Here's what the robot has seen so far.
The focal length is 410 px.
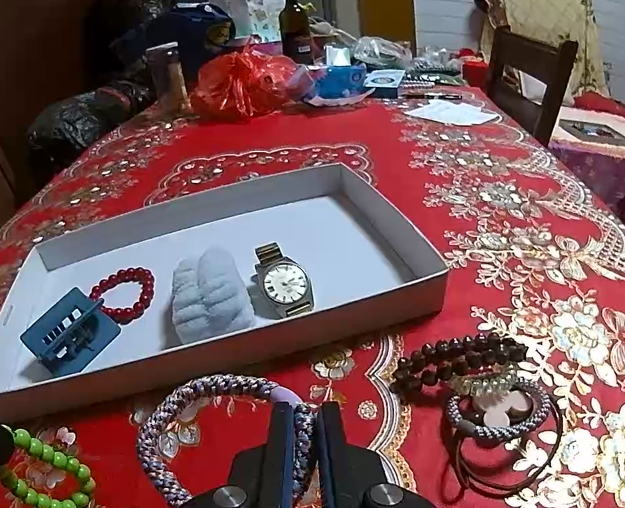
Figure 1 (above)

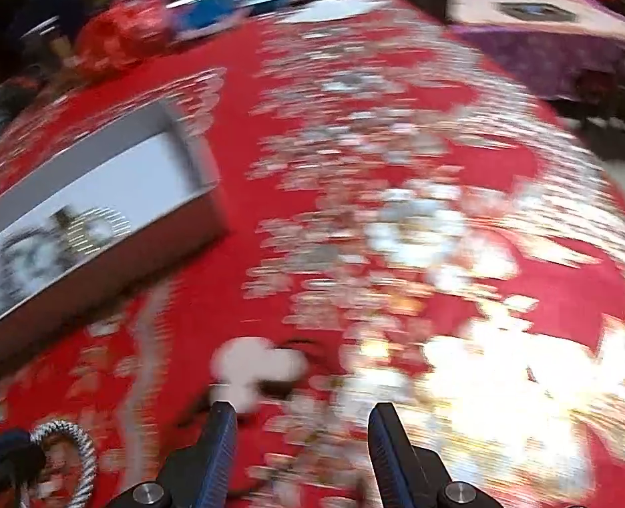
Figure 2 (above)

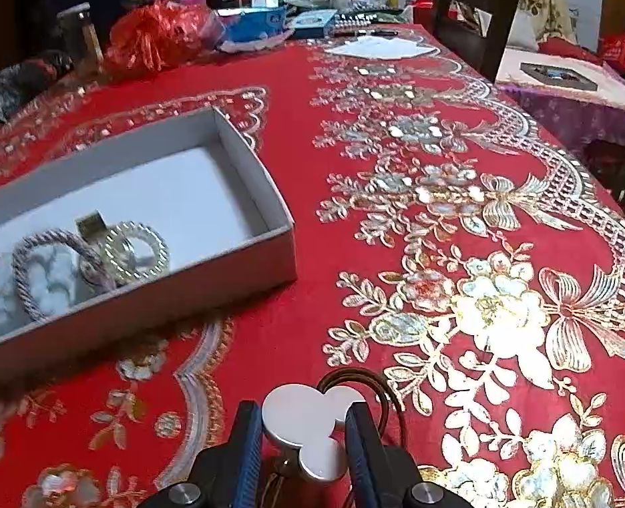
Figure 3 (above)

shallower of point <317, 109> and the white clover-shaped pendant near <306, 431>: the white clover-shaped pendant near <306, 431>
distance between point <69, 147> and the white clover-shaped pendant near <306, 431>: 478 mm
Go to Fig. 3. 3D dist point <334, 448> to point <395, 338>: 77 mm
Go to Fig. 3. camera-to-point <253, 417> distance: 108 mm
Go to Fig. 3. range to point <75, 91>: 709 mm
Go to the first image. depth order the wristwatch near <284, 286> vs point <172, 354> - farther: the wristwatch near <284, 286>
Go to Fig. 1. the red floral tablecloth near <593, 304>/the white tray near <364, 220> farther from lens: the white tray
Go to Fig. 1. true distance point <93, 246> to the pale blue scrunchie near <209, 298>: 217 mm
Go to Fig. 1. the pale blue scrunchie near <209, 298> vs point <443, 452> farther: the pale blue scrunchie near <209, 298>
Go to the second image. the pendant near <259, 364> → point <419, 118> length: 223 mm
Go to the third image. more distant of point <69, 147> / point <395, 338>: point <69, 147>
